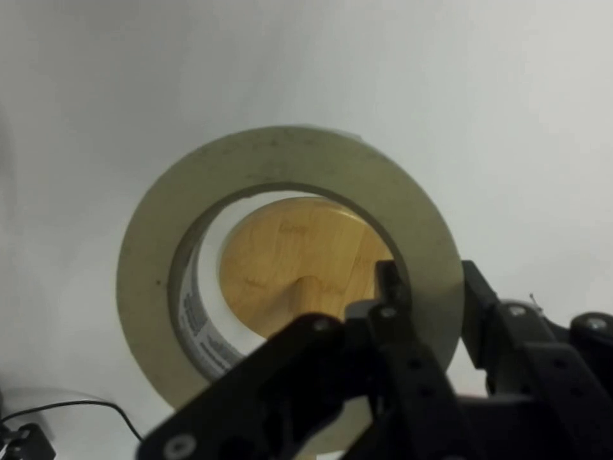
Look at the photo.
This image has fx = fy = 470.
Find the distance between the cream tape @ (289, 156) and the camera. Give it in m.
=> Around 0.138 m.
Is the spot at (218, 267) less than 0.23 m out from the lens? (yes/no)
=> no
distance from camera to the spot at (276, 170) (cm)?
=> 14.0 cm from the camera.
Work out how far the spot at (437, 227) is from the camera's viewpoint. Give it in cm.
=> About 14.2 cm.
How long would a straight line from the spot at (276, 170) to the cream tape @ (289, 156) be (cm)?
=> I get 0.6 cm.
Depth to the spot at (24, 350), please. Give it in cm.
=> About 49.7 cm from the camera.
